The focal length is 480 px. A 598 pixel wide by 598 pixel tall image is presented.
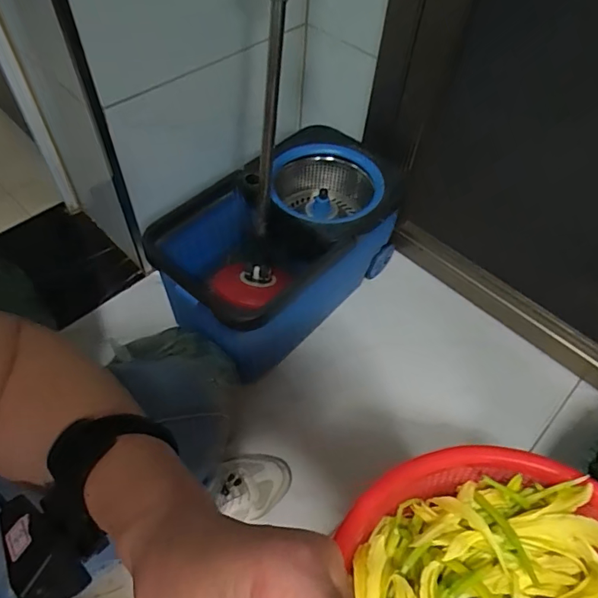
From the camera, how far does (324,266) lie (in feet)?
2.44

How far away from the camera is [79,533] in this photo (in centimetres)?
25.4

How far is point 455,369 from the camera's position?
93.5 cm

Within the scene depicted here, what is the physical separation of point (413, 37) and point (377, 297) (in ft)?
1.60

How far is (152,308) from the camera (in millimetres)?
955

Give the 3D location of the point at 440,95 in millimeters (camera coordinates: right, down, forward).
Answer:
(228, -328, 769)

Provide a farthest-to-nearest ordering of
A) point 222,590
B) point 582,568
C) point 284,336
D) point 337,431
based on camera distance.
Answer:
point 337,431
point 284,336
point 582,568
point 222,590

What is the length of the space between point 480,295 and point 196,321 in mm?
602

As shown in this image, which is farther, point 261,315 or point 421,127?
point 421,127

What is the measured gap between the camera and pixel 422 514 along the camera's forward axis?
38.3 centimetres

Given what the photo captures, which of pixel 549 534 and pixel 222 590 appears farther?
pixel 549 534

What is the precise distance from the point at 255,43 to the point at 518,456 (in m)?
0.67

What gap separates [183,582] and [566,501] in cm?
31.1

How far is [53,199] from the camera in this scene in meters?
0.98

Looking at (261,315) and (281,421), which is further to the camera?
(281,421)

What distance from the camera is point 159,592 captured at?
19.1 centimetres

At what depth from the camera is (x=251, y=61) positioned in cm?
76.7

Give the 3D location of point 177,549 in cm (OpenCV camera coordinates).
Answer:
(-5.0, 10.3, 19.7)

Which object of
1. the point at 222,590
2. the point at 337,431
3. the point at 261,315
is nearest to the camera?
the point at 222,590

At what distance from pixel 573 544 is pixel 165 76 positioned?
2.371ft

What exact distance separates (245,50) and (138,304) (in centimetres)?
50.7

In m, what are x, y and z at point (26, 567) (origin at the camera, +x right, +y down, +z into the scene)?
(-0.136, 0.134, 0.238)

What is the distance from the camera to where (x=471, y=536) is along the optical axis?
36.1cm
